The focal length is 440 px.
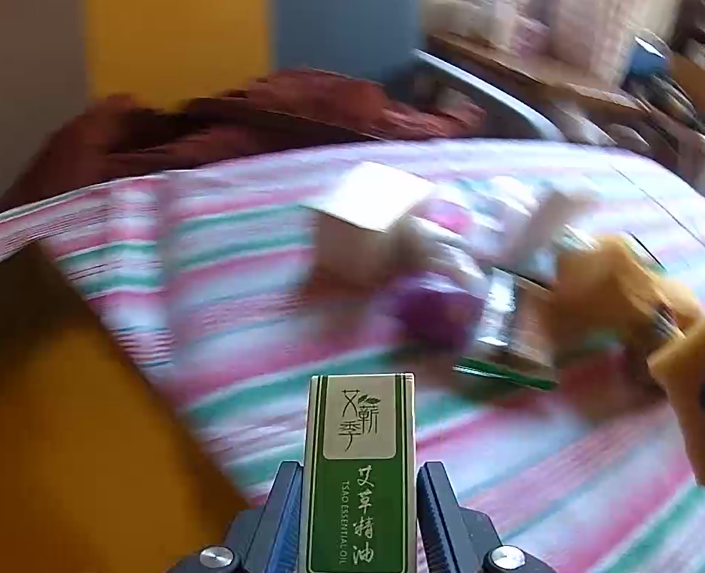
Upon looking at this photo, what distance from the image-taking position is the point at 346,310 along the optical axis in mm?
292

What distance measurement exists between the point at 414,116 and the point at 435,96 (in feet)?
2.533

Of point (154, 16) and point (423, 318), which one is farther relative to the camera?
point (154, 16)

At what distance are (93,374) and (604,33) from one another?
5.577 feet

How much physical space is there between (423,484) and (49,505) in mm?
203

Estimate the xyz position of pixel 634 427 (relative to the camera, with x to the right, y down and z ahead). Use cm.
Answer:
(18.8, 8.6, 23.6)

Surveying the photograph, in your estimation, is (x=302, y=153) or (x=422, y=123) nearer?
(x=302, y=153)

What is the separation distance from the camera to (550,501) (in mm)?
196

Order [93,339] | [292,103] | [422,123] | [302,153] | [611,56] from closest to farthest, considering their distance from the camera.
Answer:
1. [93,339]
2. [302,153]
3. [292,103]
4. [422,123]
5. [611,56]

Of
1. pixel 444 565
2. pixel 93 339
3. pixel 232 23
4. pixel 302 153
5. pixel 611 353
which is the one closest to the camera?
pixel 444 565

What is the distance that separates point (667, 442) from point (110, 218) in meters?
0.483

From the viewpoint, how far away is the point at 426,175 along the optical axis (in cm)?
45.9

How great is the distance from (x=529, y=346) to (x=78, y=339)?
0.294 metres

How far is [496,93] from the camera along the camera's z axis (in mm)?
826

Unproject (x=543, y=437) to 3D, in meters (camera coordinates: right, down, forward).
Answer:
(0.112, 0.085, 0.228)

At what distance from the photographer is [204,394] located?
9.17 inches

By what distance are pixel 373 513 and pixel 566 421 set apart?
0.193 meters

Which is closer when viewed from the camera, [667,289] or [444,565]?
[444,565]

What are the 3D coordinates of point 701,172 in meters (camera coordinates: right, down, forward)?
(1.664, -0.640, 1.583)

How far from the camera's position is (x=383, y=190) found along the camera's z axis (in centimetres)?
32.2

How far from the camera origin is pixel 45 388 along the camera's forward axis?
223 mm

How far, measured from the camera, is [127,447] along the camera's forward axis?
20.2 cm

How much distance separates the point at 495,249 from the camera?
0.369 metres
